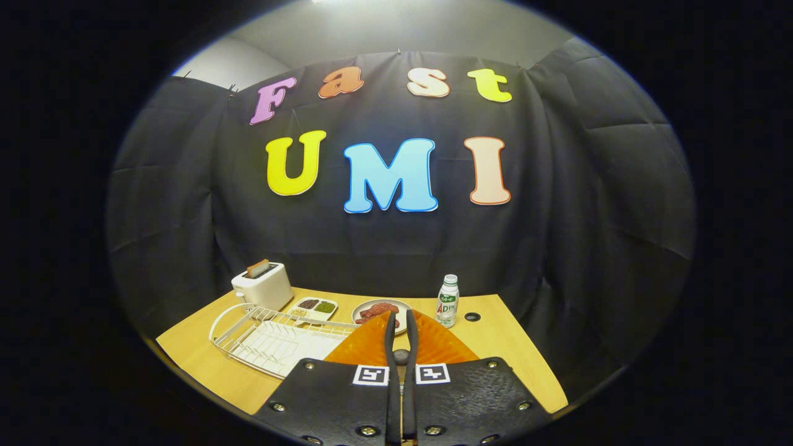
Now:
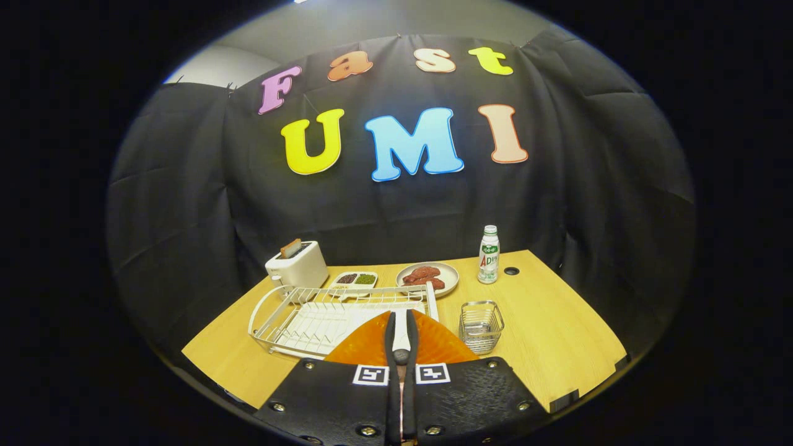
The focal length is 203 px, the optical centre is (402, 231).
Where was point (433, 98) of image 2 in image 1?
[418, 127]
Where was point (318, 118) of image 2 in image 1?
[301, 137]
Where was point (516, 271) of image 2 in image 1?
[477, 317]
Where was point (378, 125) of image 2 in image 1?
[357, 153]
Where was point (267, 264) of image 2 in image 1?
[234, 280]
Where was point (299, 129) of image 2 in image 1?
[282, 147]
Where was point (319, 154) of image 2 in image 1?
[297, 176]
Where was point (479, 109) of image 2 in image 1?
[466, 141]
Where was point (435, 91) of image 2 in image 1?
[422, 119]
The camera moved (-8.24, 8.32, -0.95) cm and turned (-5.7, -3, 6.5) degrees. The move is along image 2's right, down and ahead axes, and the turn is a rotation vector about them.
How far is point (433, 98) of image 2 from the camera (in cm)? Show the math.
Same point in image 1: (418, 127)
Lens distortion: too large to triangulate
Depth ≈ 63.1 cm
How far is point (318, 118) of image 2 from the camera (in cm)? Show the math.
Same point in image 1: (301, 137)
Lens distortion: too large to triangulate
Depth ≈ 68.4 cm
